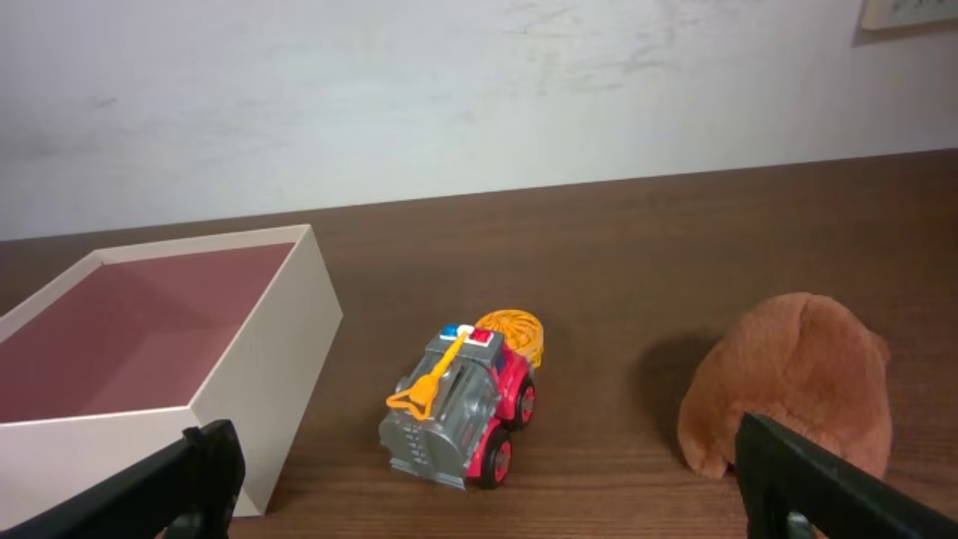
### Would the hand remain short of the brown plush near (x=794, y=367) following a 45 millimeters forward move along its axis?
yes

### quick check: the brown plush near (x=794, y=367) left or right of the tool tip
Relative to the end effector, the brown plush near (x=794, y=367) falls on the right.

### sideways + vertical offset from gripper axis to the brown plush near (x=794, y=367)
The sideways and vertical offset from the gripper's axis to the brown plush near (x=794, y=367) is 145 millimeters right and 61 millimeters down.

